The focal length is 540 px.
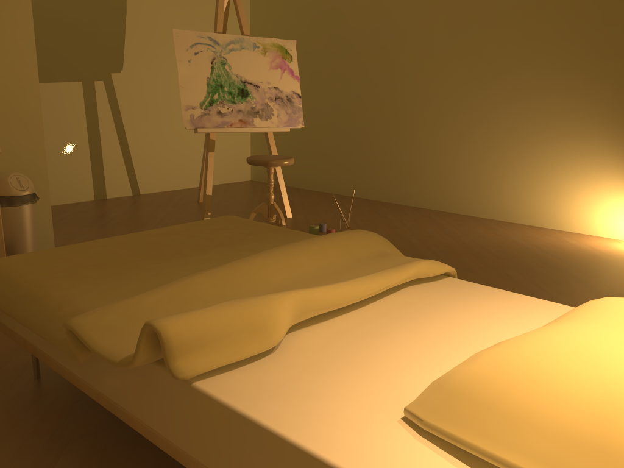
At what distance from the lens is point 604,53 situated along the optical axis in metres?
3.89

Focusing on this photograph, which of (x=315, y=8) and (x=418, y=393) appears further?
(x=315, y=8)

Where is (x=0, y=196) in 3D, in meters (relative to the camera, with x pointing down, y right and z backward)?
(-0.20, -1.69, -2.94)

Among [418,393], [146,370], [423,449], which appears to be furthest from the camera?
[146,370]

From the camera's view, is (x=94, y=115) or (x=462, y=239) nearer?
(x=462, y=239)

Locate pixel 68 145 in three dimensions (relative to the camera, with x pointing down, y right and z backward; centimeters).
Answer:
(-79, -217, -483)

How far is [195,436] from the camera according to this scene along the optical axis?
3.75 feet

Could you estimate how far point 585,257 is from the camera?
354 cm

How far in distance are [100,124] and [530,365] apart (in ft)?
16.0

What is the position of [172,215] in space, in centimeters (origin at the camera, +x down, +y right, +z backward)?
(-16, -117, -452)

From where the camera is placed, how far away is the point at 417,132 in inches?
196

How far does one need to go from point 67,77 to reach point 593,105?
14.1ft

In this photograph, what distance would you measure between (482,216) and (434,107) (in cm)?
106

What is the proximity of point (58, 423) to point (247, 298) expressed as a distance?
0.84 m

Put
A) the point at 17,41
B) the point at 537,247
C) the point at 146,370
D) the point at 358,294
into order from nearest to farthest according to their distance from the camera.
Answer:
the point at 146,370
the point at 358,294
the point at 17,41
the point at 537,247

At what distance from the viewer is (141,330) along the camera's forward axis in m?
1.10

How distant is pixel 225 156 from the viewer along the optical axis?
20.4ft

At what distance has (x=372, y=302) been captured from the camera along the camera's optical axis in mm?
1592

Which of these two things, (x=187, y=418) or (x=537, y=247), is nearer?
(x=187, y=418)

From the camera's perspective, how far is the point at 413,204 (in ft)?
16.9

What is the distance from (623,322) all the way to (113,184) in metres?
4.91

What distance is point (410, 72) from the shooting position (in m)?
4.93

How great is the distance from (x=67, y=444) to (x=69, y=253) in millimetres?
647
